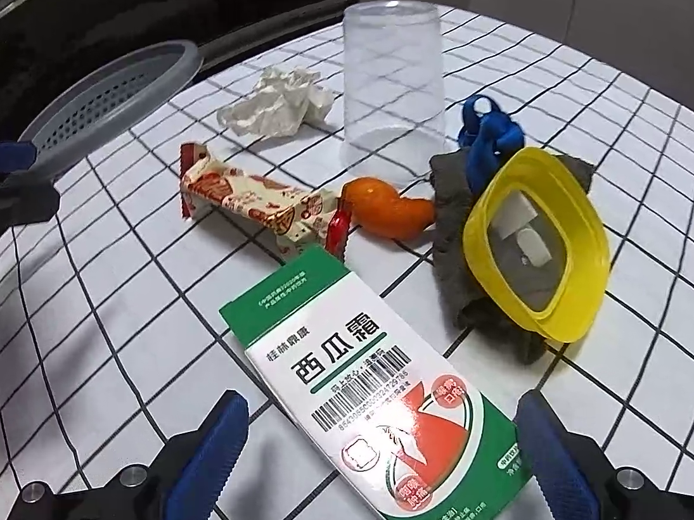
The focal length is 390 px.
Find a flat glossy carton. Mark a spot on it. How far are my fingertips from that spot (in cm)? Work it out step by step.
Where the fingertips would meet: pixel (385, 410), depth ≈ 12.9 cm
Flat glossy carton: pixel (380, 396), depth ≈ 12.3 cm
Ahead = object depth − fingertip depth = 12.3 − 12.9 = -0.6 cm
Right of the fingertips ≈ -0.2 cm
Down from the fingertips ≈ -0.6 cm
Straight-line distance = √(ahead² + right² + down²) = √((-0.6)² + (-0.2)² + (-0.6)²) = 0.9 cm
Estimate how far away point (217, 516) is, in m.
0.122
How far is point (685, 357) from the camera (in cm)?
15.2
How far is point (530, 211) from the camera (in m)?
0.160
